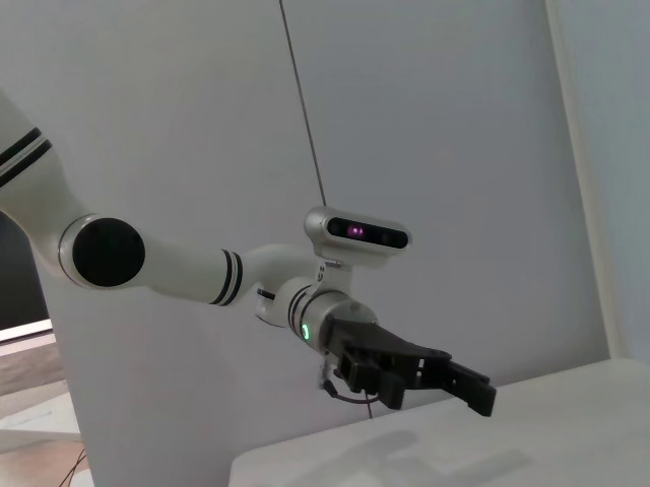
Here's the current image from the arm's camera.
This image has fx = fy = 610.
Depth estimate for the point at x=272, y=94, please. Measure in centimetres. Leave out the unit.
81.7
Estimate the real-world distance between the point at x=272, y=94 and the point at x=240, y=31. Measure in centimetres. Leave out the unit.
8.8
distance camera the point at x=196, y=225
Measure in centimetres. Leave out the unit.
81.9
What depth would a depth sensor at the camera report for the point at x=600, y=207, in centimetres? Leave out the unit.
87.8
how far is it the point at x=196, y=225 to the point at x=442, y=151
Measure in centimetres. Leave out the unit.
35.4
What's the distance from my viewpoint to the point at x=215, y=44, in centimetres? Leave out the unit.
79.9
